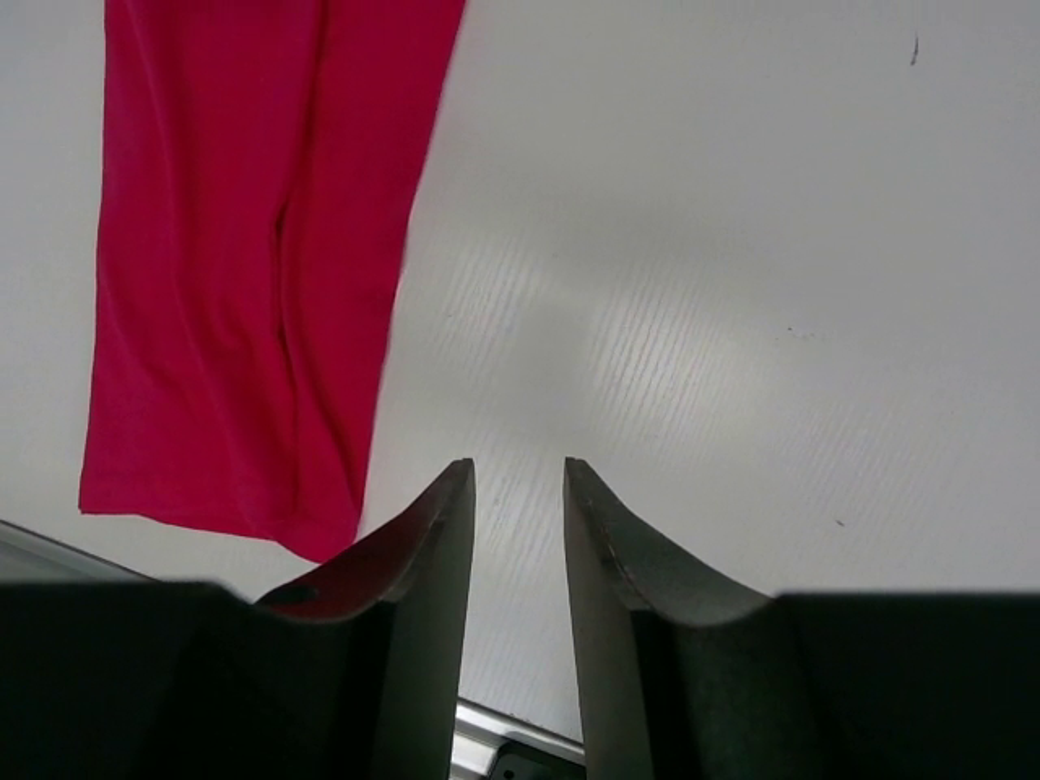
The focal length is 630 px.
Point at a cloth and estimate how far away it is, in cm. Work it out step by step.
Pixel: (268, 122)
Edges: (98, 264), (397, 280)
Apparent span = √((397 − 98)² + (280 − 264)²) = 299 px
Real span ≈ 16.1 cm
Distance from the camera = focal length × real span / apparent span = 630 × 16.1 / 299 = 33.9 cm
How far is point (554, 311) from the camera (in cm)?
34.4
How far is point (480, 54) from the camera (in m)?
0.33
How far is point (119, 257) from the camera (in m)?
0.34
